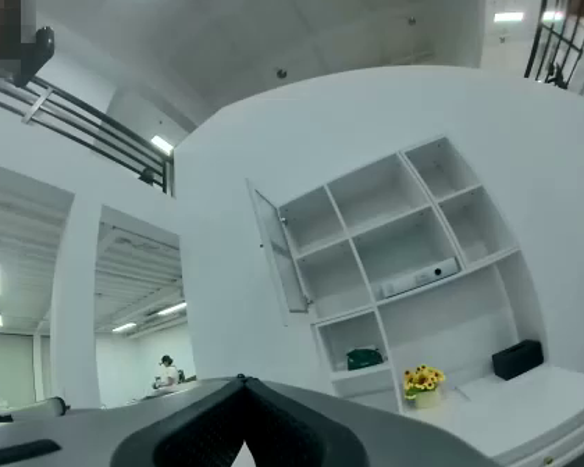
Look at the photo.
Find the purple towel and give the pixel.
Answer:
not found
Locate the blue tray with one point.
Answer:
not in the image
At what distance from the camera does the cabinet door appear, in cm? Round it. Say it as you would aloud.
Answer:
eighty-five centimetres
